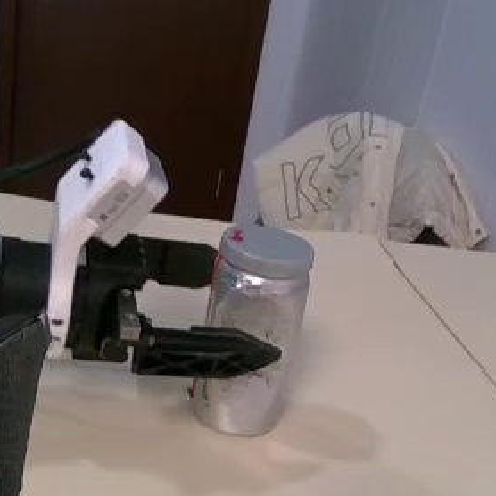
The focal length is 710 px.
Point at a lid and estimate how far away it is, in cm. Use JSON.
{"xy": [266, 250], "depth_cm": 37.3}
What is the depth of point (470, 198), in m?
1.257
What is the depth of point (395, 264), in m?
0.707
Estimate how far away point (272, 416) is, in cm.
40.6
